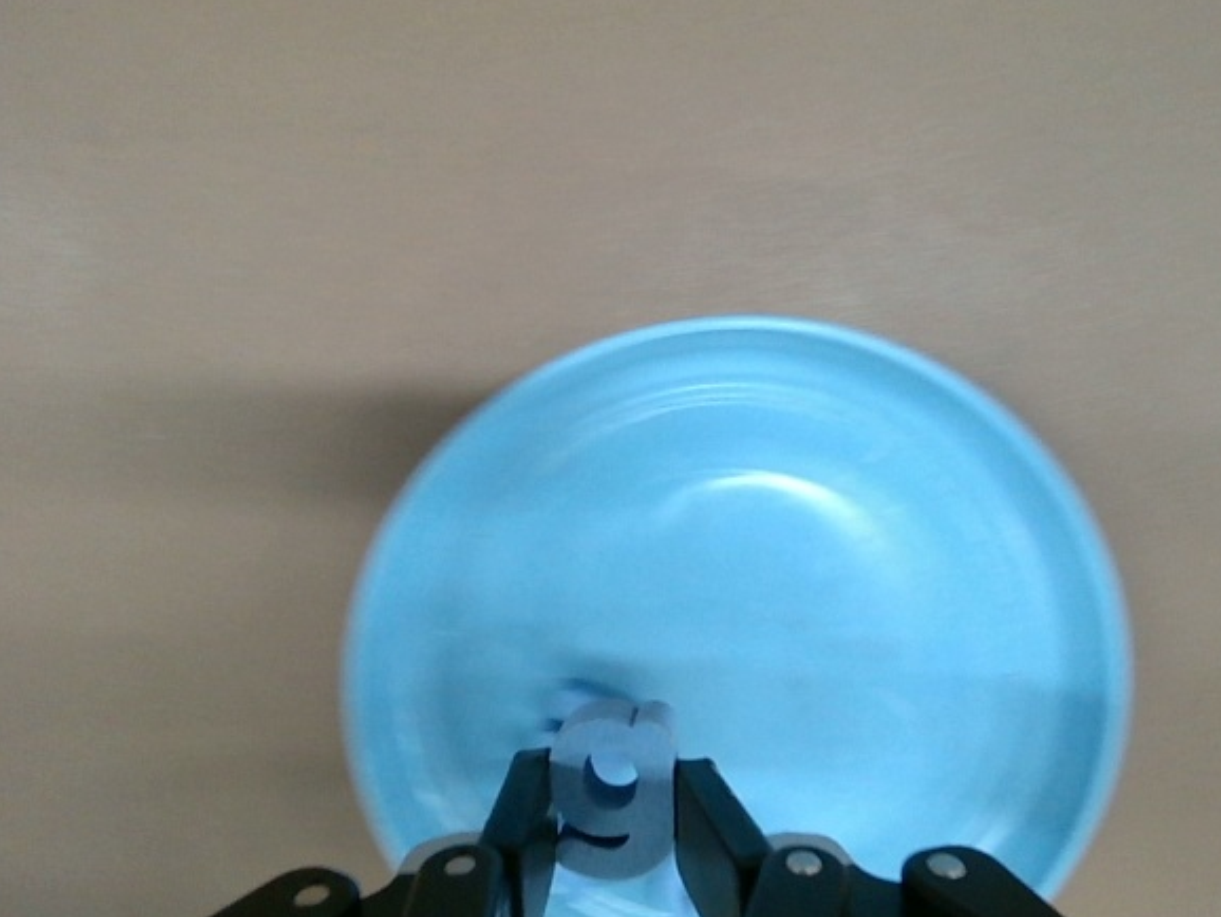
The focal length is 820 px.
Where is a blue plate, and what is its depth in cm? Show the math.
Location: (881, 565)
Opposite edges: (362, 578), (1122, 615)
Span in the image = sqrt((1122 - 362)^2 + (615 - 578)^2) = 761 px
Real span ≈ 18.5 cm
Distance from the camera = focal length * real span / span in the image = 820 * 18.5 / 761 = 19.9 cm
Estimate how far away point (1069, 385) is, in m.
0.213
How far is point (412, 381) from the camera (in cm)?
21.5
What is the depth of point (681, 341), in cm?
19.2
